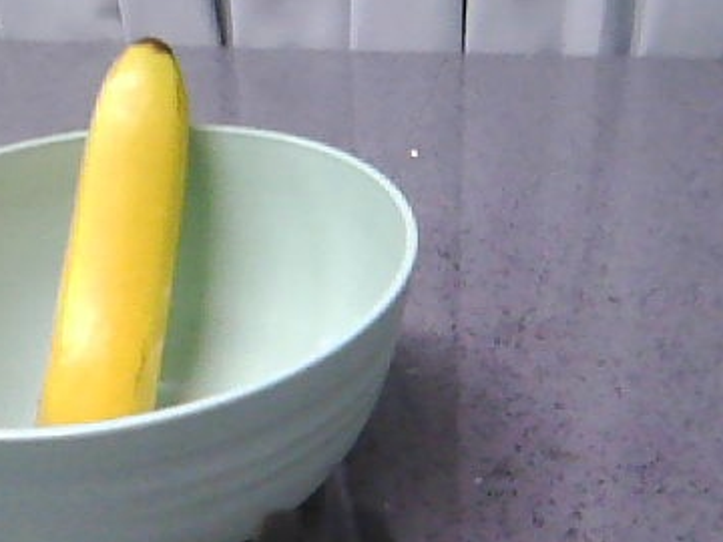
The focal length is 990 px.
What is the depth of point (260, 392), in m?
0.246
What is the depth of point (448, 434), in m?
0.377
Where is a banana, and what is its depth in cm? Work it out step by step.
Pixel: (123, 233)
Edges: (72, 227), (176, 245)
Size in the image = √((176 − 72)² + (245 − 227)²) = 106 px
Physical size ≈ 3.8 cm
Depth = focal length × physical size / size in the image = 990 × 3.8 / 106 = 35.5 cm
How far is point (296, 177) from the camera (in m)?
0.382
